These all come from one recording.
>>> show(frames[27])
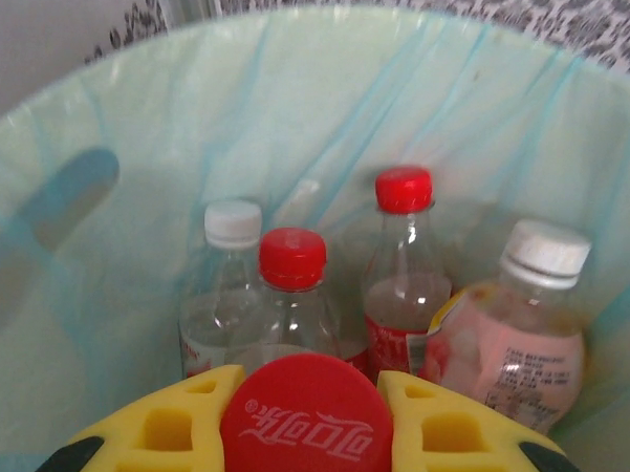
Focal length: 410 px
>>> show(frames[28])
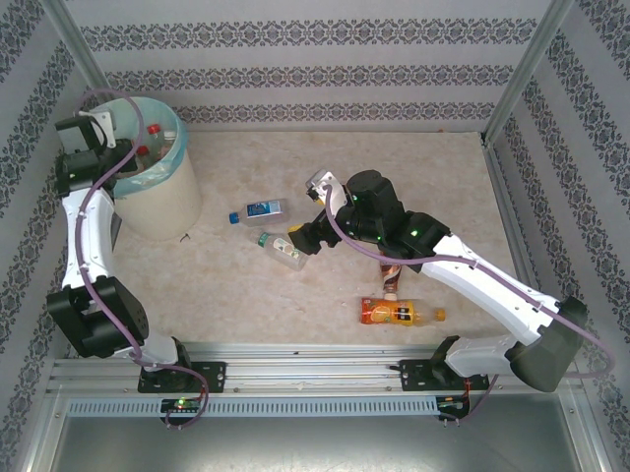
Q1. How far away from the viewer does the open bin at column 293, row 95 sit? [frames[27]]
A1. 20.0 cm

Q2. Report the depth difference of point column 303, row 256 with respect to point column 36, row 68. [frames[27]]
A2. -3.9 cm

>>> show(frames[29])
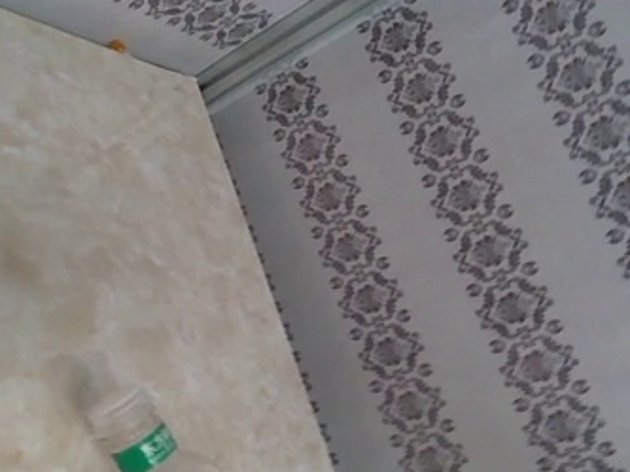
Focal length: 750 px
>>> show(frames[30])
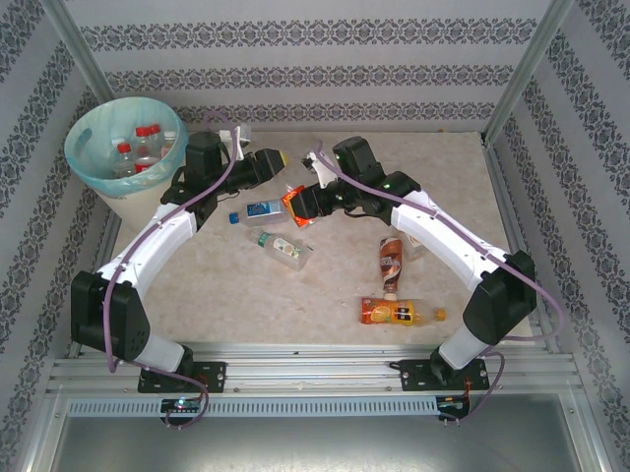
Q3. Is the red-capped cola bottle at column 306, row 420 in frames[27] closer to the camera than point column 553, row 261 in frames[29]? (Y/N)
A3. Y

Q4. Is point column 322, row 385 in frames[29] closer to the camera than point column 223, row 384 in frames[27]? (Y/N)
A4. N

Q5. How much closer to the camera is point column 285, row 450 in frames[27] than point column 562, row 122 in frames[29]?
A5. 66.4 cm

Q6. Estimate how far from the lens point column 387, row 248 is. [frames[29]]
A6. 79.8 cm

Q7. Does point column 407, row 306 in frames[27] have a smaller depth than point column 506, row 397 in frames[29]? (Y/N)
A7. Y

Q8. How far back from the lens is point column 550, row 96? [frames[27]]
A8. 17.0 cm

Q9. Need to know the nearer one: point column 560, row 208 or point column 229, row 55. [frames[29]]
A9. point column 560, row 208

